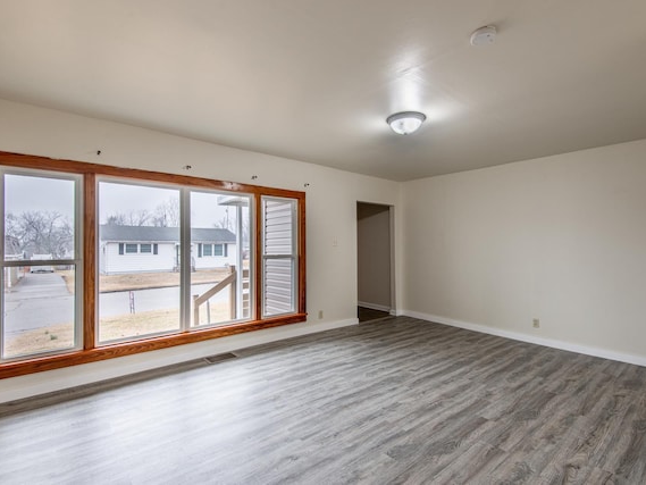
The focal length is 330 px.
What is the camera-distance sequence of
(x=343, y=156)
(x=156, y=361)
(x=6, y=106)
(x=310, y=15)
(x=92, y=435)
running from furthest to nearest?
(x=343, y=156)
(x=156, y=361)
(x=6, y=106)
(x=92, y=435)
(x=310, y=15)

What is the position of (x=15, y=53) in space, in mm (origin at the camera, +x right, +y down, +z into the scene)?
(-2055, -1260, 2182)

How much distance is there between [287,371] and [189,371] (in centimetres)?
107

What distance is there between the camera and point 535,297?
464cm

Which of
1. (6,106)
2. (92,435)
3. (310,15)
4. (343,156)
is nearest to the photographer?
(310,15)

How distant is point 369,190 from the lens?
5.93 meters

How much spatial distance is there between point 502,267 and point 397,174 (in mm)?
2259

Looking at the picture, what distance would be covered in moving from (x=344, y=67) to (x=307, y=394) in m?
2.74

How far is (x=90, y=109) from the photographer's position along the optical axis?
10.1 ft

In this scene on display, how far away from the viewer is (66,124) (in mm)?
3164

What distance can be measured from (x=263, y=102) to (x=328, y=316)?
11.4 feet

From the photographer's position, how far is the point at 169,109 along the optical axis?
3.08 meters

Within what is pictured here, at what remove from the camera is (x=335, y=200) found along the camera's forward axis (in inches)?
215

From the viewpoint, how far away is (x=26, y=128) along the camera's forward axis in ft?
9.75

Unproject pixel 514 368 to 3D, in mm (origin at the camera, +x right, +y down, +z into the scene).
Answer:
(2138, 1403, 3624)

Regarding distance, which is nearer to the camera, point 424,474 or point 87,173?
point 424,474

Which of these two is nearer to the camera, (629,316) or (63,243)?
(63,243)

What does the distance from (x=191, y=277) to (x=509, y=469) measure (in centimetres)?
353

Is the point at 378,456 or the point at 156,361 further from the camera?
the point at 156,361

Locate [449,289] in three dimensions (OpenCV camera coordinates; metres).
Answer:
(2.19, 0.81, 5.66)

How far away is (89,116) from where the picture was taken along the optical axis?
3.25 meters

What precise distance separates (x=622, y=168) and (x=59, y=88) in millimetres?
5908

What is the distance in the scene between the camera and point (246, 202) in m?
4.49
